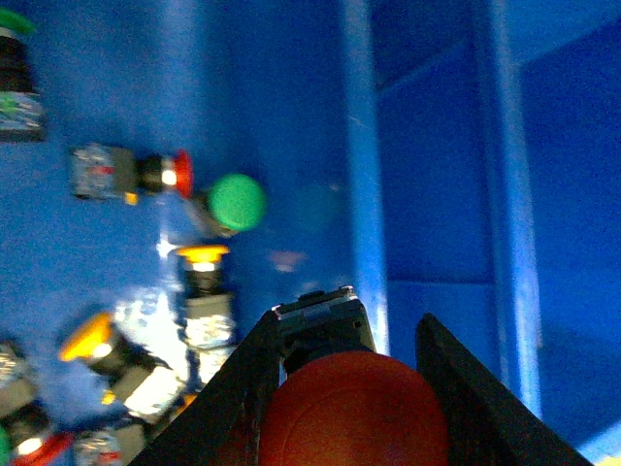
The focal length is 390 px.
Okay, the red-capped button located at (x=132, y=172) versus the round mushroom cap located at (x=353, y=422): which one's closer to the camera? the round mushroom cap
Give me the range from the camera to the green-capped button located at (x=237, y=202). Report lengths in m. roughly 0.255 metres
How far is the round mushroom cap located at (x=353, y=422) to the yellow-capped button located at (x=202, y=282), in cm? roughly 23.1 centimetres
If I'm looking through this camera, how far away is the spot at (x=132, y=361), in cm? roughly 26.0 centimetres
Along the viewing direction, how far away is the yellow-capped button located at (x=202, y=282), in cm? roughly 28.6 centimetres
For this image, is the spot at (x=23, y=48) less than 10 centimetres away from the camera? no
